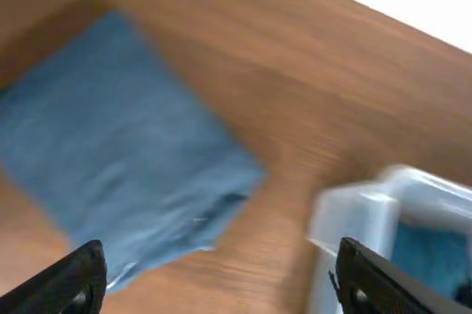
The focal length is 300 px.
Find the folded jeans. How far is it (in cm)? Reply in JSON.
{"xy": [114, 140], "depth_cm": 28.8}
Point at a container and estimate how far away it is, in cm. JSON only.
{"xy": [359, 208], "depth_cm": 29.6}
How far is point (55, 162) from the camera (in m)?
0.275
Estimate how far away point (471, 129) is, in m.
0.442
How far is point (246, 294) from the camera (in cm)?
34.7
